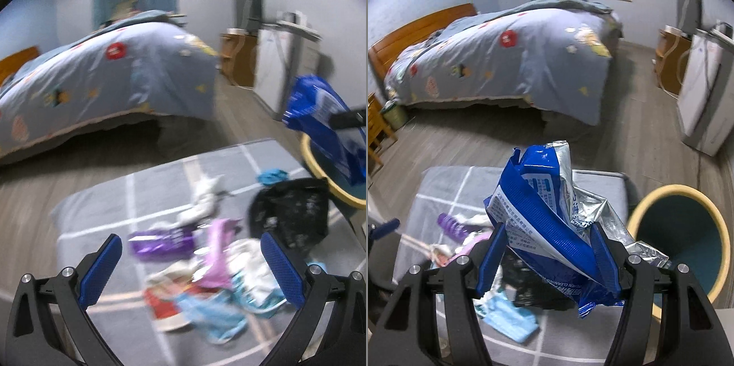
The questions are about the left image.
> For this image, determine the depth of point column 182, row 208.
27.9cm.
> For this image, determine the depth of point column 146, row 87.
50.0cm.
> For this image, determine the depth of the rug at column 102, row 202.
29.5cm.
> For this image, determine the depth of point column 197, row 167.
33.6cm.
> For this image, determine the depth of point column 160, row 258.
22.8cm.
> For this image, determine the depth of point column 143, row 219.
27.2cm.
